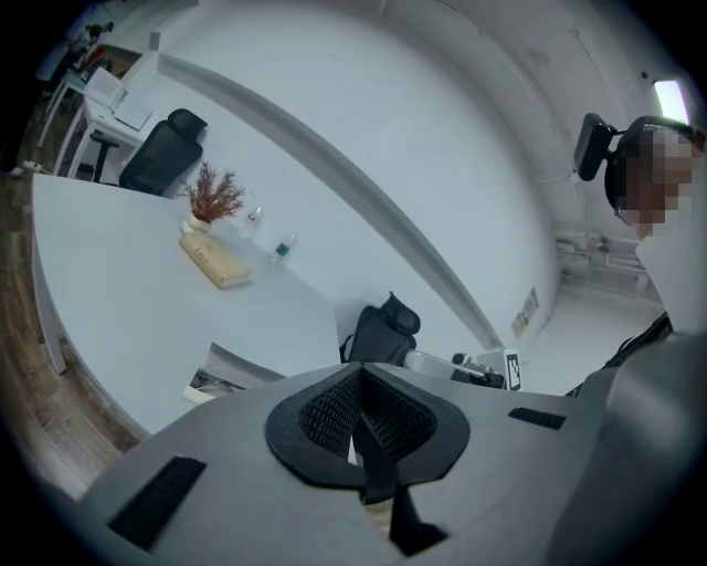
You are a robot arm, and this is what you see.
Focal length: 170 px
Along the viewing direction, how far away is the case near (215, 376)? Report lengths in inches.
8.0 in
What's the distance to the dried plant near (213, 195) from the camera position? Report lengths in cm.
40.6 cm
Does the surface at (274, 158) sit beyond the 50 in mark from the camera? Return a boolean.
False
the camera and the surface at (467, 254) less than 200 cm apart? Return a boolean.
True
